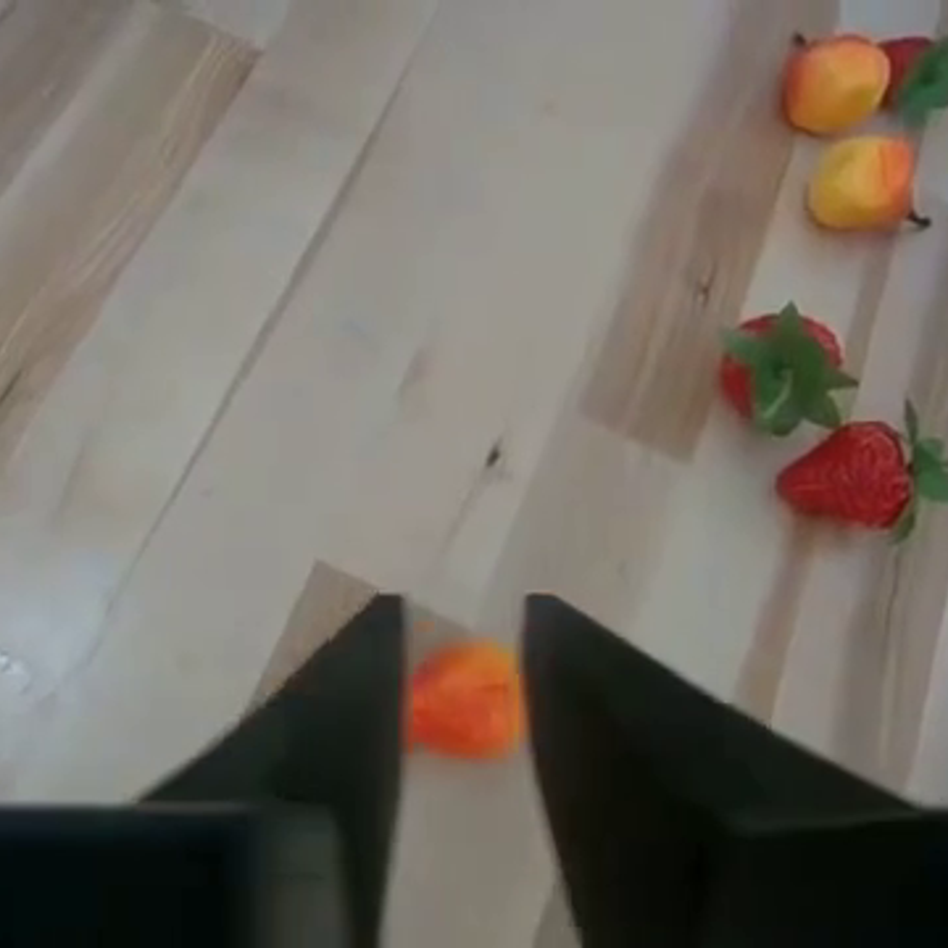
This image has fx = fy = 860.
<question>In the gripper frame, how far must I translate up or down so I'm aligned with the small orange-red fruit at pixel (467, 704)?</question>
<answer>Down 2.5 inches</answer>
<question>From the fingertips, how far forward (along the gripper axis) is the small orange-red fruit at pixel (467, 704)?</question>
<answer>3.0 inches</answer>
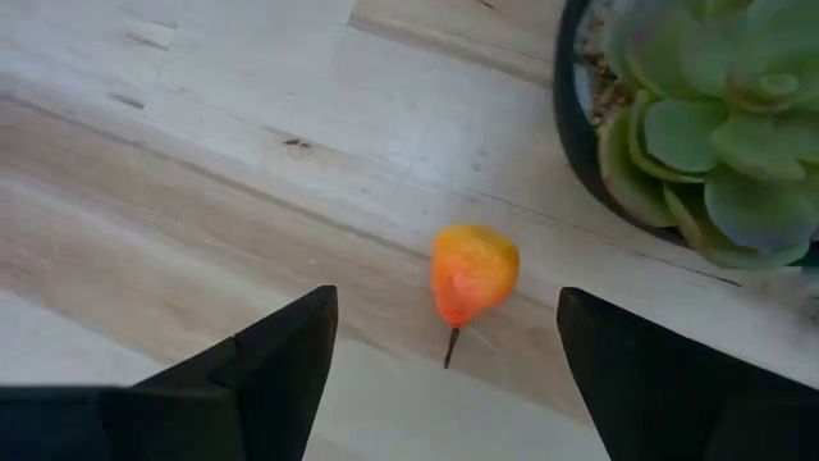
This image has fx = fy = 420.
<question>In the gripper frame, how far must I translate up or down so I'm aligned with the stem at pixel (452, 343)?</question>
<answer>Down 1.5 inches</answer>
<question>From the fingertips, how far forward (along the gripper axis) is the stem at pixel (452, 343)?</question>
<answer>1.4 inches</answer>
